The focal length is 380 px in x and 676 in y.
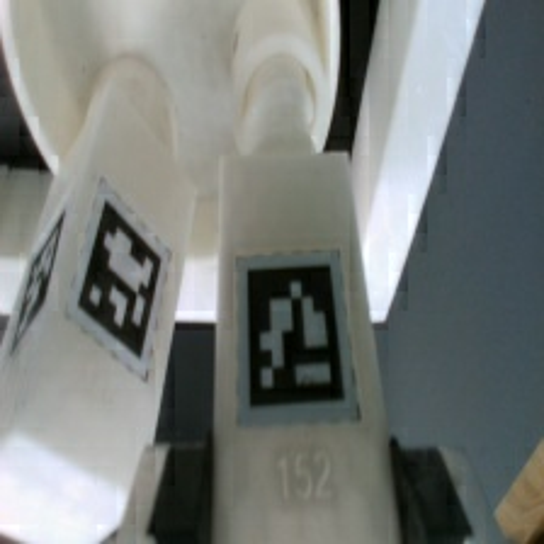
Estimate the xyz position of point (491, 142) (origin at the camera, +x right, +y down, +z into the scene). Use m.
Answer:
(0.100, -0.033, 0.178)

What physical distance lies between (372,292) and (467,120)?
0.198ft

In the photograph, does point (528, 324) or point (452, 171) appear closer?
point (452, 171)

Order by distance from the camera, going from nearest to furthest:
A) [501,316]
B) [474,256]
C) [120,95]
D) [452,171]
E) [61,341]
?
1. [61,341]
2. [120,95]
3. [452,171]
4. [474,256]
5. [501,316]

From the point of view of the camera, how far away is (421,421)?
284mm

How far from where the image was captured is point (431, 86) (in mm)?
127

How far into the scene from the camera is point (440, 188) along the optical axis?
0.617 feet

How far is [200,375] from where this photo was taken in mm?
246

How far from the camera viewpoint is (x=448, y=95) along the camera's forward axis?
0.129 metres

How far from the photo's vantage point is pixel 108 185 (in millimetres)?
111

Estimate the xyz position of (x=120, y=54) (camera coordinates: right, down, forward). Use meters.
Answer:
(-0.055, -0.043, 0.137)

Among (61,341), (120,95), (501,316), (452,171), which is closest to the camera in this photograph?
(61,341)

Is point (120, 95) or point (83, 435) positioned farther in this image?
point (120, 95)

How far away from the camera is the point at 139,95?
13.4 centimetres

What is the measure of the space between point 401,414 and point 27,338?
243 millimetres

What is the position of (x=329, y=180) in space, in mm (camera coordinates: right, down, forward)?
(12, -11, 87)

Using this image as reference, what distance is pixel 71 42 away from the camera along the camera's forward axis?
0.432ft

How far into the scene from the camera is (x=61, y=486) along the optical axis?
0.316 ft

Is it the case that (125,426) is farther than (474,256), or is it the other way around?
(474,256)

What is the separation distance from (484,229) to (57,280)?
0.196 meters

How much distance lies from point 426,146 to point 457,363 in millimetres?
146

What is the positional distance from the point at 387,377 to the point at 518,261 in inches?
3.39
